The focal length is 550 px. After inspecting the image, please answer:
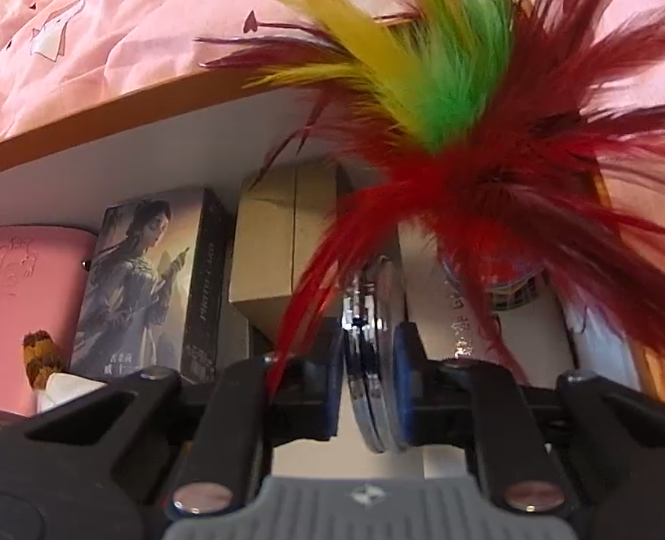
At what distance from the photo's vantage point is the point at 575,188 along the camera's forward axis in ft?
0.39

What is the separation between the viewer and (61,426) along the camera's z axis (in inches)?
2.85

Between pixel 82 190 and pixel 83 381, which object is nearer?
pixel 83 381

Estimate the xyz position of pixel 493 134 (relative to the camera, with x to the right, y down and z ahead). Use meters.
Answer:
(0.041, -0.034, 0.135)

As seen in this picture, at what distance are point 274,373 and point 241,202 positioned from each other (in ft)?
0.47

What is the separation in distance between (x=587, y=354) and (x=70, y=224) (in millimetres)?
243

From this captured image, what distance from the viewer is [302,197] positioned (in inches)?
8.64

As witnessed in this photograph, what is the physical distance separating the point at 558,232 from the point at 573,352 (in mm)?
93

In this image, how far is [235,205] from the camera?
0.25 m

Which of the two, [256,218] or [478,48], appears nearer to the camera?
[478,48]

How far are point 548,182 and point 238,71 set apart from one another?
0.379ft

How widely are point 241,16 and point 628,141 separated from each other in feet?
0.87

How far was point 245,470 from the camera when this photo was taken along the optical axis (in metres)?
0.07

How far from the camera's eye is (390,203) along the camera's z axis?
147 millimetres

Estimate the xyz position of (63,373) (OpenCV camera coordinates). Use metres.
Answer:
(-0.109, 0.044, 0.209)

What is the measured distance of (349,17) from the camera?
5.83 inches

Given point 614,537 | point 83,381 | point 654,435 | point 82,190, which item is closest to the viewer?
point 614,537

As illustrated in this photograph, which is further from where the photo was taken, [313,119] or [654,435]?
[313,119]

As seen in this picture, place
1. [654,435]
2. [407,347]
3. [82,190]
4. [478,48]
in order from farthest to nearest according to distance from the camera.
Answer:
1. [82,190]
2. [478,48]
3. [407,347]
4. [654,435]

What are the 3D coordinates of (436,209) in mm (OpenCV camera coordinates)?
(26, -15, 140)

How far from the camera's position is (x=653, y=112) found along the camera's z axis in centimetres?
11.8

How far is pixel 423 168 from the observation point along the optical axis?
14.8 cm

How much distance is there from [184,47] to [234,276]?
7.59 inches
